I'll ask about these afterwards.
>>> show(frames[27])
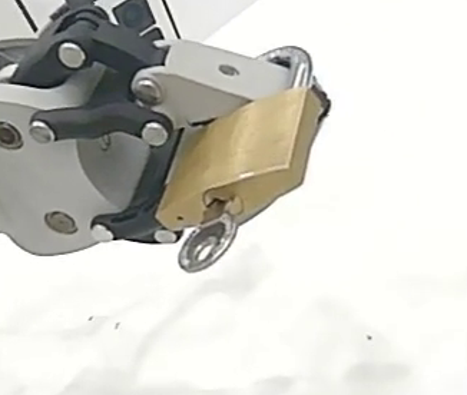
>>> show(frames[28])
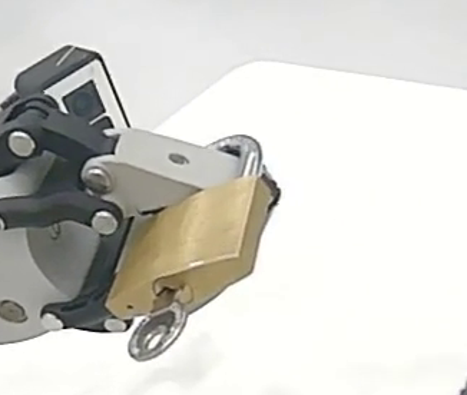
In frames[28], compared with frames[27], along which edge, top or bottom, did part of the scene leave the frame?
bottom
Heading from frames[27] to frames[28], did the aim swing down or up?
up
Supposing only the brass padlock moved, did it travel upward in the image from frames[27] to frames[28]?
no
